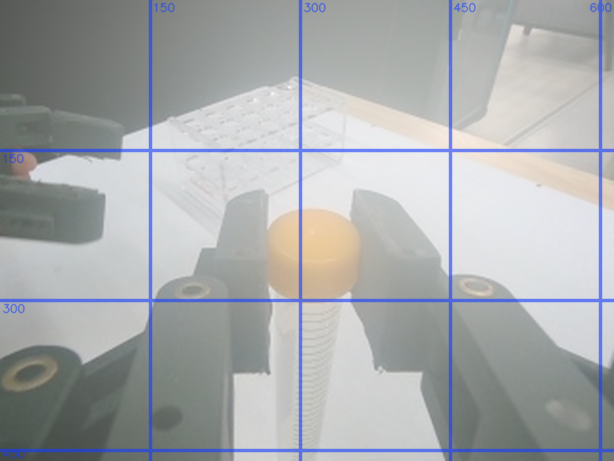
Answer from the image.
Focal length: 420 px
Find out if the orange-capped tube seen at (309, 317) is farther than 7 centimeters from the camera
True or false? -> true
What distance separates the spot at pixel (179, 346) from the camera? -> Maybe 5.7 centimeters.
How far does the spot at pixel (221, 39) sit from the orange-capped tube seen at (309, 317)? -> Roughly 124.3 centimeters in a straight line.
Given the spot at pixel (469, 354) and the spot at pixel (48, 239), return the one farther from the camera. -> The more distant is the spot at pixel (48, 239).
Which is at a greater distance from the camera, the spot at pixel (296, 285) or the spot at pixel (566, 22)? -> It's the spot at pixel (566, 22).
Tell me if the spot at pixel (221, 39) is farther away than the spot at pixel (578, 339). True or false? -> true
